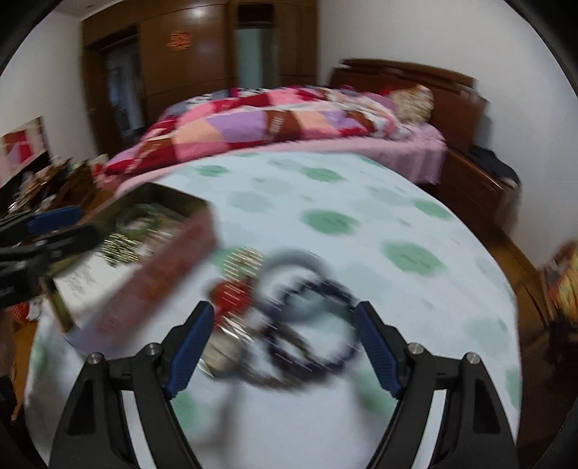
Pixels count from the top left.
- Estimate the distance from the camera to the point at (x=289, y=140). Give it in mm. Digits only.
= 901
- From where this photo was taken, how far away is the point at (x=215, y=234), in mm? Digits only.
= 234
- Please tell me the depth of the point at (x=131, y=220) as seen from the camera. Give it in mm. Digits only.
= 263
- Quick one: depth of the point at (x=243, y=90), in mm? Digits only.
= 1753
- Has the point at (x=242, y=71) got more than 6000 millimetres of space between it and the camera? (Y/N)
= N.
- The point at (x=150, y=145) or the point at (x=412, y=228), which one's closer?
= point at (x=412, y=228)
- For the log: distance between the point at (x=412, y=228) and the point at (x=289, y=140), in mm? Digits only.
= 805
